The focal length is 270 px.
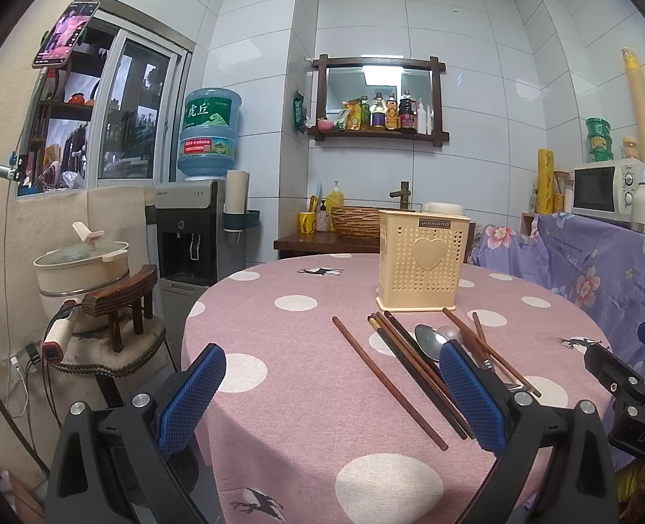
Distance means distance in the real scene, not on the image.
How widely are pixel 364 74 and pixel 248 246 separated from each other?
1.190 metres

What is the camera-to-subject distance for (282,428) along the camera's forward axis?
176 millimetres

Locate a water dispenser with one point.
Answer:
(193,236)

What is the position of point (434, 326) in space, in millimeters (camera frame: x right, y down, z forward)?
(161, 93, 351)

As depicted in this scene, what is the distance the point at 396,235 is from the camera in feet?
1.233

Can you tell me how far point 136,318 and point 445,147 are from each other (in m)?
1.537

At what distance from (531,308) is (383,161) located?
1168 millimetres

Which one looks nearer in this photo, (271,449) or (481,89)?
(271,449)

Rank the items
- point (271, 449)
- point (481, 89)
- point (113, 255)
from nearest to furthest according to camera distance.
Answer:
point (271, 449), point (113, 255), point (481, 89)

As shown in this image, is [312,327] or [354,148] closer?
[312,327]

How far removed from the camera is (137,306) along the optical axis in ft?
1.530

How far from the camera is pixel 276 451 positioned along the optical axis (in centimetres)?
15.2

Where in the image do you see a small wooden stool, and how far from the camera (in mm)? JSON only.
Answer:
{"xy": [123, 300], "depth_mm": 399}

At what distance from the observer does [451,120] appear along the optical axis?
121.6 centimetres

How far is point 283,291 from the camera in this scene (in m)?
0.489

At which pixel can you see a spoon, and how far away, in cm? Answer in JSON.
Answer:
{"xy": [427, 339], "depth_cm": 27.2}

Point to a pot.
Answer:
[82, 263]

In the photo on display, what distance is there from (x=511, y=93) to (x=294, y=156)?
1.375 metres

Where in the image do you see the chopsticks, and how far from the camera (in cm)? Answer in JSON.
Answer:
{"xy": [385, 383], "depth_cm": 23.0}

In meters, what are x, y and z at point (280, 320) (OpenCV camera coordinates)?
(-0.060, 0.083, 0.371)

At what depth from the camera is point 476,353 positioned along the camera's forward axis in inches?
10.31

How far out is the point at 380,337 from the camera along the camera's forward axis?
325 millimetres
